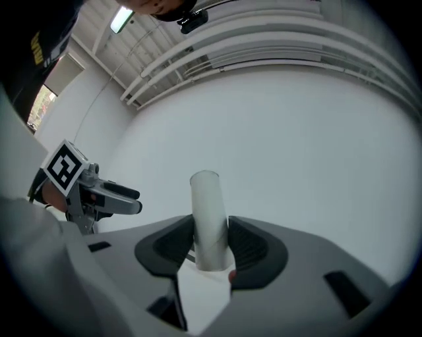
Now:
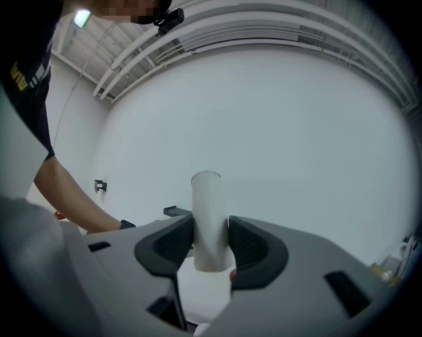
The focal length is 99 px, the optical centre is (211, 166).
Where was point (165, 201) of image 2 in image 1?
hidden
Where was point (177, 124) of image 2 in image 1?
[202, 140]
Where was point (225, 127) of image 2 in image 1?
[255, 148]
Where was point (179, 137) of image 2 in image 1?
[203, 153]
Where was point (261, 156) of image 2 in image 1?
[294, 184]
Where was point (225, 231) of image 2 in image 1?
on the gripper
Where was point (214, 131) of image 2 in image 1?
[243, 151]
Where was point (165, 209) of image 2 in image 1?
hidden
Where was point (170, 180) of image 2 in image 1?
[188, 198]
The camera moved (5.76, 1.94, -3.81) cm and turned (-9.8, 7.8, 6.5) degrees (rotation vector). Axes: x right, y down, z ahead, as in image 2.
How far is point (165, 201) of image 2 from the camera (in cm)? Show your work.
Same point in image 1: hidden, so can't triangulate
Depth ~ 46.8 cm
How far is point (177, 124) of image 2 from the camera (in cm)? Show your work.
Same point in image 1: (202, 140)
Lens distortion: small
Corrected for the turn = (202, 140) rotated by (9.8, -7.8, -6.5) degrees = (183, 122)
Parallax in x = 183 - 177 = 6 px, too small to triangulate
Depth ~ 54.6 cm
